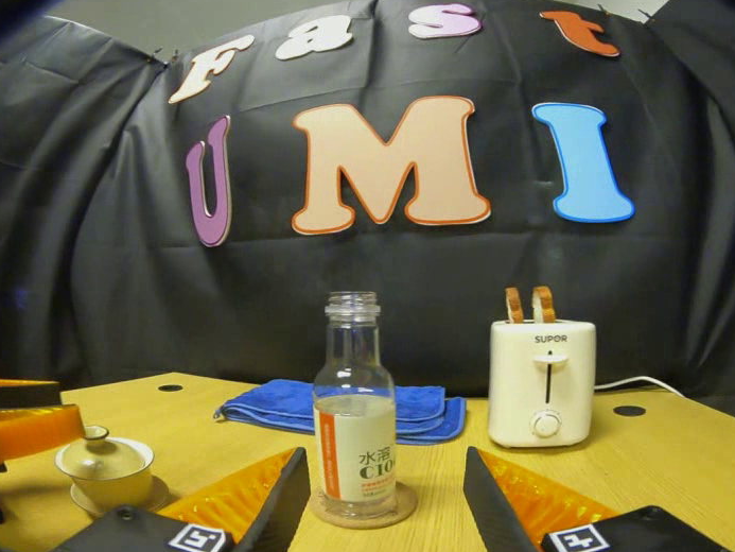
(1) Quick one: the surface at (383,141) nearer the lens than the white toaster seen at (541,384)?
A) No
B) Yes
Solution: A) No
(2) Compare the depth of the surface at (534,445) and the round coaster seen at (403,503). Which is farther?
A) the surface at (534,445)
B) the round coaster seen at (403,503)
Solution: A) the surface at (534,445)
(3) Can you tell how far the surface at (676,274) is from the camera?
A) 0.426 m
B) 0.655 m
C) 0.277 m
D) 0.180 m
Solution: A) 0.426 m
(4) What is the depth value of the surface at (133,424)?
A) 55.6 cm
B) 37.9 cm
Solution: B) 37.9 cm
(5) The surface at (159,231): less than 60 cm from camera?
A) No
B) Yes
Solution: A) No
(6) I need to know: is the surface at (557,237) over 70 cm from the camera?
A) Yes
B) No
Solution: B) No
